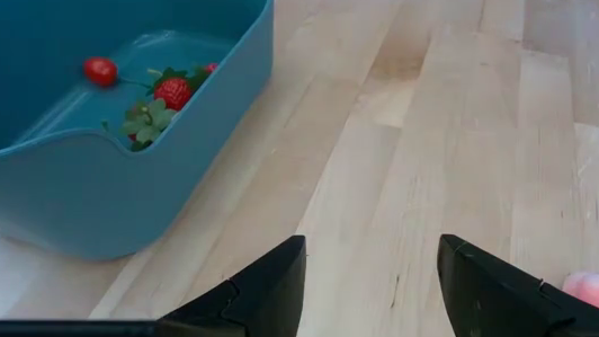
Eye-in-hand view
For the fingers to point right at the red strawberry at x=172, y=90, the wrist-cam view says move up.
For the fingers to point right at the red cherry at x=100, y=68, the wrist-cam view says move up.
The lateral move that lines the hand up with the red strawberry at x=172, y=90 is 14.1 centimetres to the left.
For the fingertips to be even with the red cherry at x=100, y=68, the arm must advance 23.8 centimetres.
The approach depth from the fingertips to the red strawberry at x=172, y=90 is about 19.9 centimetres.
To reach the red cherry at x=100, y=68, the hand has to go left.
